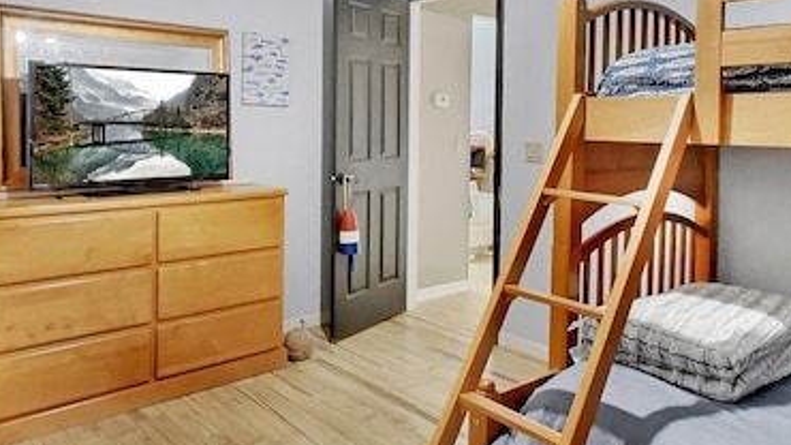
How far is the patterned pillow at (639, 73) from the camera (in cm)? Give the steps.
Endpoints: (600, 77), (695, 66)
Physical size ≈ 28.2 cm
Size in pixels = √((695 − 600)² + (77 − 66)²) = 96 px
Focal length ≈ 650 px
Distance = focal length × physical size ÷ size in pixels = 650 × 28.2 ÷ 96 = 190.9 cm
